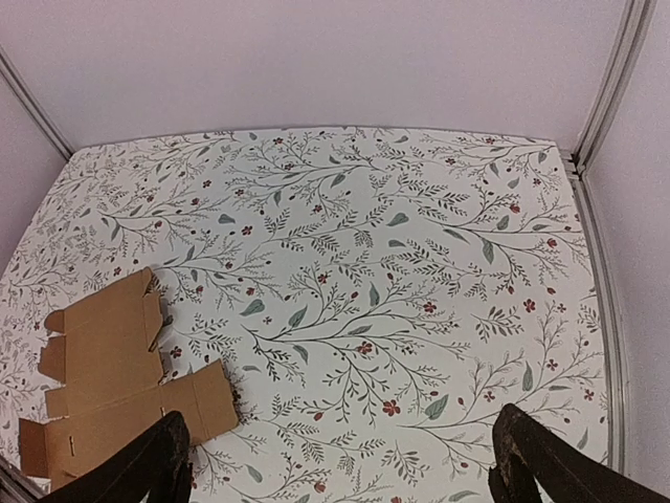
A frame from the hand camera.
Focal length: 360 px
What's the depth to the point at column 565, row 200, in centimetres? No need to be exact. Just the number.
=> 46
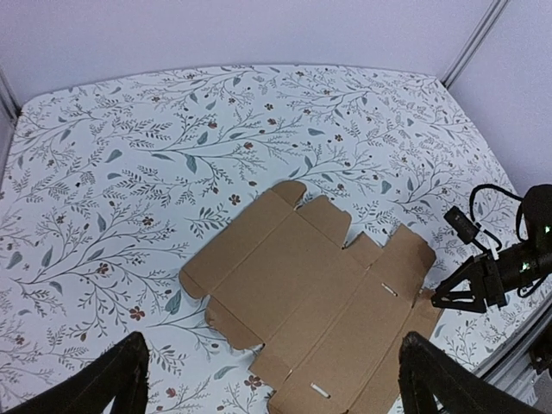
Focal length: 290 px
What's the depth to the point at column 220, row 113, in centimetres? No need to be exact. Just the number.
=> 50
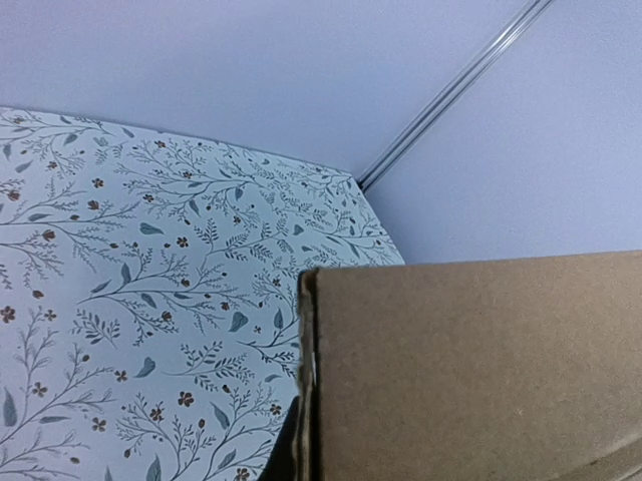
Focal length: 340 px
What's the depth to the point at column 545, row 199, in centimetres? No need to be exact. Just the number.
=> 58
